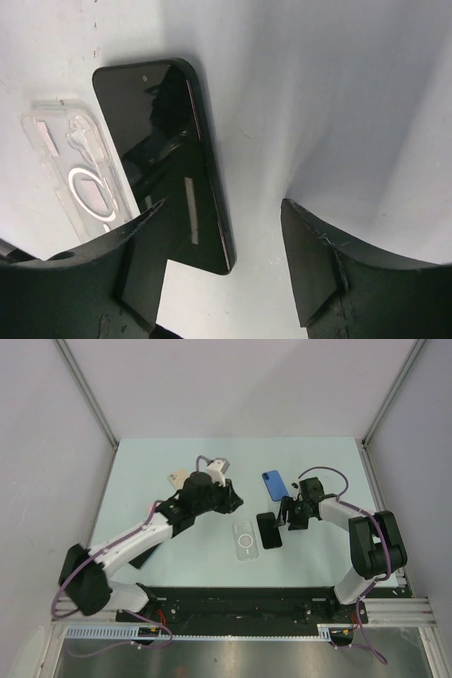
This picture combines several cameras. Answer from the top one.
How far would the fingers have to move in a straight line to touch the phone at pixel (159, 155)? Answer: Measured from the fingertips, the phone at pixel (159, 155) is 2.0 inches away.
